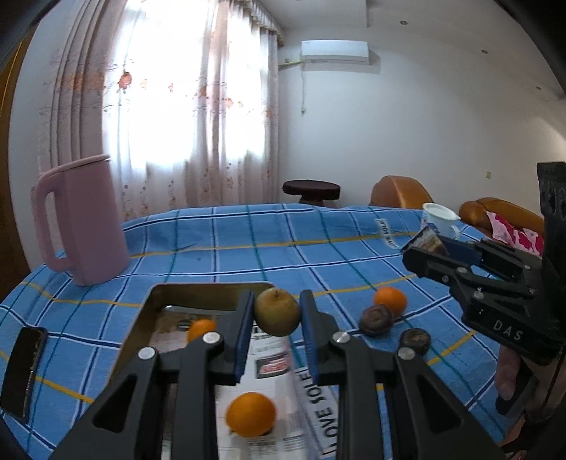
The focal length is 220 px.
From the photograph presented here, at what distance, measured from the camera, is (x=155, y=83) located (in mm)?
821

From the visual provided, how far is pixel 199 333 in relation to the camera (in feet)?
0.578

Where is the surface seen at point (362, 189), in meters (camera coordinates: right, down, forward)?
(0.950, -0.494, 2.432)

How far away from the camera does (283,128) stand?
247.5 cm

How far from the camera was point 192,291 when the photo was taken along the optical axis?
0.233m

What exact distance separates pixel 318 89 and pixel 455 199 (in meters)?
2.148

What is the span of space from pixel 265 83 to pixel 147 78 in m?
1.471

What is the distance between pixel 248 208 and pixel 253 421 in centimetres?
40.8

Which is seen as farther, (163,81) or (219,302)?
(163,81)

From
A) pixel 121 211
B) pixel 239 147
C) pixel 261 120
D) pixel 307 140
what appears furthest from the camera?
pixel 307 140

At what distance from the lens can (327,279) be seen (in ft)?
1.068

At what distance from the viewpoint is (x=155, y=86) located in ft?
2.708

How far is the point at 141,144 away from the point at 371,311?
118.5 cm

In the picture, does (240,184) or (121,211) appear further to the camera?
(240,184)

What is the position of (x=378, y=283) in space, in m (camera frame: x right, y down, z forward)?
(0.153, 0.084, 0.315)

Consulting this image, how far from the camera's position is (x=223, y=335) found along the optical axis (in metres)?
0.077

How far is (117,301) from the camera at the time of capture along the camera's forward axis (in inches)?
9.14

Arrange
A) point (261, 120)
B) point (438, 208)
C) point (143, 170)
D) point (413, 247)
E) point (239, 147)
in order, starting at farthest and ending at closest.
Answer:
point (261, 120), point (239, 147), point (143, 170), point (438, 208), point (413, 247)

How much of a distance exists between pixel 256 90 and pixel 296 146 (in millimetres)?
887

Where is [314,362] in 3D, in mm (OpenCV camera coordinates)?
(12, 49, 69)

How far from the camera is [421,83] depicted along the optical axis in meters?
1.739

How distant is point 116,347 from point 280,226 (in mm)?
364
